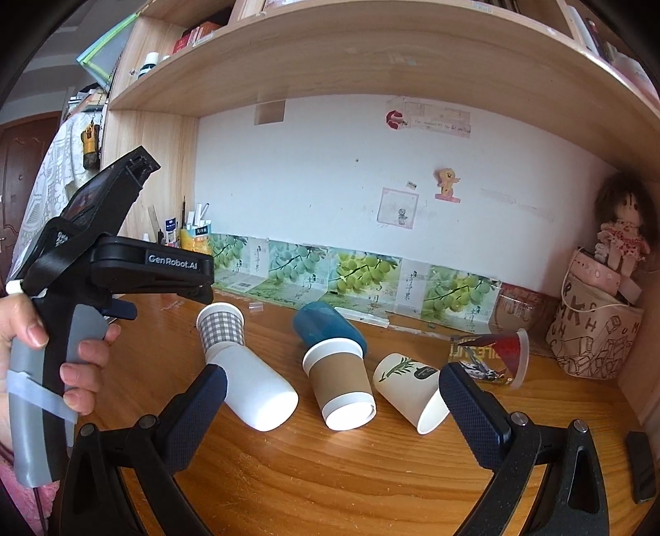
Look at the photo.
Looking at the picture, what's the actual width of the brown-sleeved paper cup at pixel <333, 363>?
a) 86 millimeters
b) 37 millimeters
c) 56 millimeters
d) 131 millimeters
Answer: c
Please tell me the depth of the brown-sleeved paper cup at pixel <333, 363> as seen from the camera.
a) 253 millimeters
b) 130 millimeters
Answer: a
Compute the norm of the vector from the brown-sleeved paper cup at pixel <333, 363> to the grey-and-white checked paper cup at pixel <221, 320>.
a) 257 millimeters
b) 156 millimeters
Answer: b
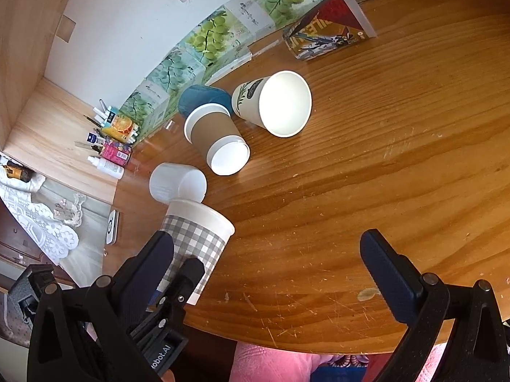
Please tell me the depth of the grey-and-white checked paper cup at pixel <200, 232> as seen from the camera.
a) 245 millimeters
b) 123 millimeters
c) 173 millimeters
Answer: c
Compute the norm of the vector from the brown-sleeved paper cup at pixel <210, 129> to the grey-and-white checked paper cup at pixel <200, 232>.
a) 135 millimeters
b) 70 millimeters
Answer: a
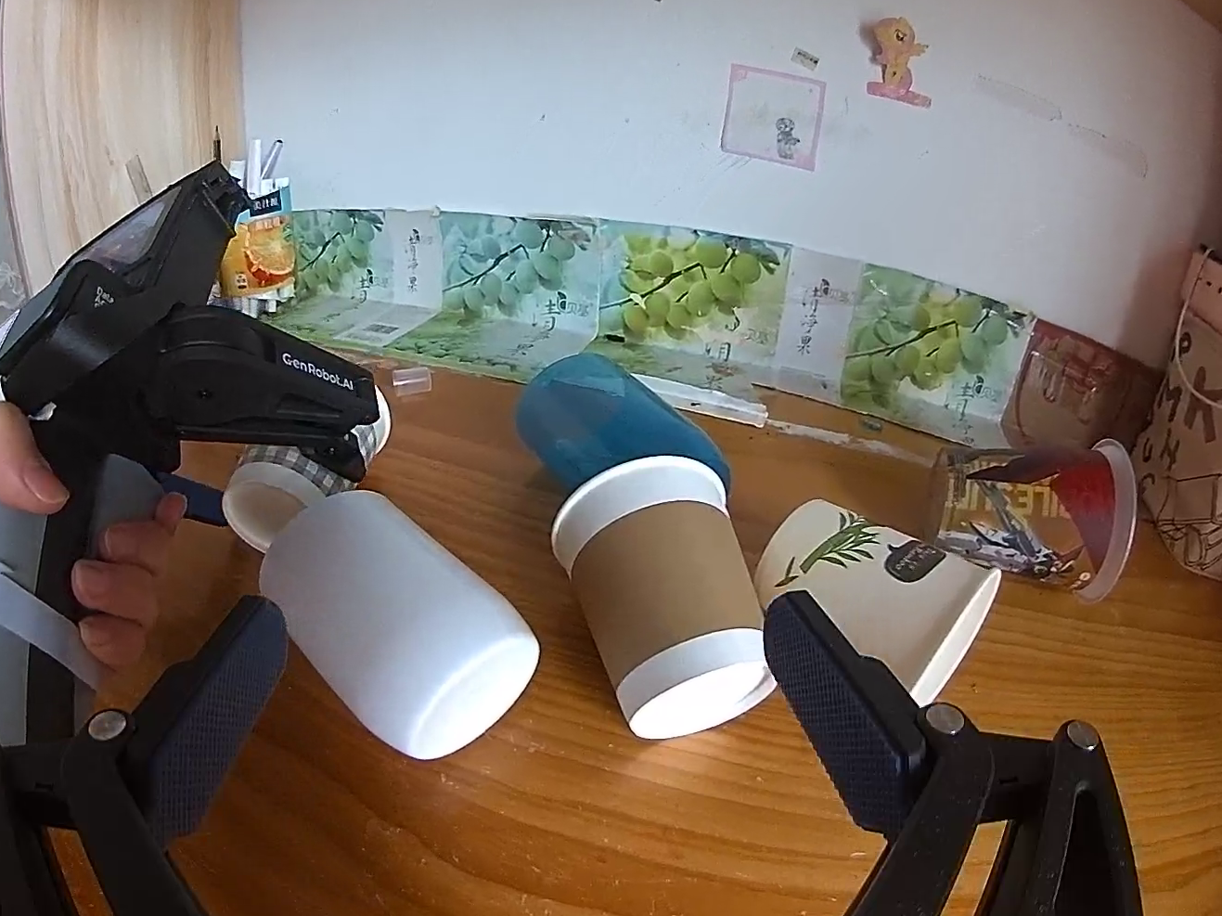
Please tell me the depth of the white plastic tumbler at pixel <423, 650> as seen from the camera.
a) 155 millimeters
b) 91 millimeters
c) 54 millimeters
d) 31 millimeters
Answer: a
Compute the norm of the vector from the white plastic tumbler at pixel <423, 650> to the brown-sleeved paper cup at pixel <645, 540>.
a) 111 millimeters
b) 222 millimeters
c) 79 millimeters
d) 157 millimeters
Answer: c
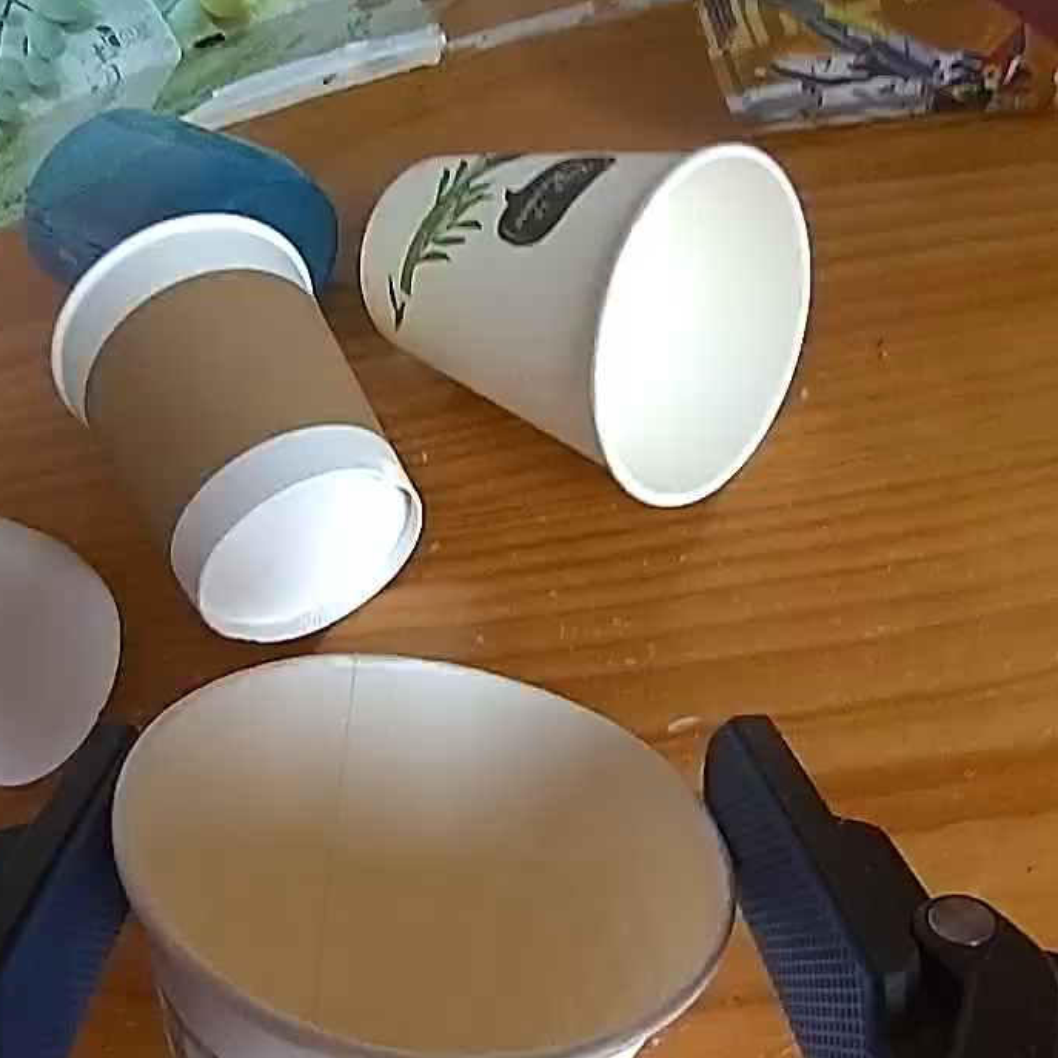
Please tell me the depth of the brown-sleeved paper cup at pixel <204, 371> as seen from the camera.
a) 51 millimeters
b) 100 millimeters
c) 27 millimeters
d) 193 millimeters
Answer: d
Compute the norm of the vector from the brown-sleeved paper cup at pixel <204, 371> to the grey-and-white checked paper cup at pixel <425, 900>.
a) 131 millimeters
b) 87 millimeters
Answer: a
